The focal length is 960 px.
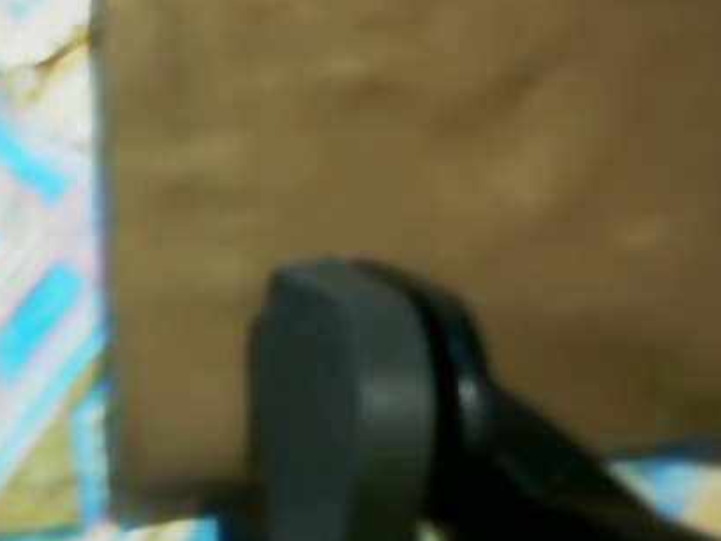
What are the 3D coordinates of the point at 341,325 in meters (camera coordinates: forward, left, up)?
(0.092, 0.002, -0.005)

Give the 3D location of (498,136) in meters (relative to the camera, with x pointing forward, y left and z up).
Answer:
(0.151, -0.018, 0.019)

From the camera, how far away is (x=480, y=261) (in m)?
0.145

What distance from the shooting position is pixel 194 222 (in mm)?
149

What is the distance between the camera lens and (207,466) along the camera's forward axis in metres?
0.139

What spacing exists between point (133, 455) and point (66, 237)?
0.126 feet

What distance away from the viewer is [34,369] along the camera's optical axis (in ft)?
0.470

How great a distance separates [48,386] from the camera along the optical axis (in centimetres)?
14.3

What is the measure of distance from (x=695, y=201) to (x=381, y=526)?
8.5cm

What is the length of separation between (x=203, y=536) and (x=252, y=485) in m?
0.011

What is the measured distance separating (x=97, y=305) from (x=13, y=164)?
28mm

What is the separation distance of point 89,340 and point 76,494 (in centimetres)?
2.5

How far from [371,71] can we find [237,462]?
0.201ft

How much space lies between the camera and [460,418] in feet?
0.298

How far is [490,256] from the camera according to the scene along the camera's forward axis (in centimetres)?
14.5

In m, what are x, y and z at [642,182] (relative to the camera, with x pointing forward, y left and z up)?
(0.152, -0.038, 0.012)

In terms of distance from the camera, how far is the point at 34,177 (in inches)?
6.05

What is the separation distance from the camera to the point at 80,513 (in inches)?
5.42
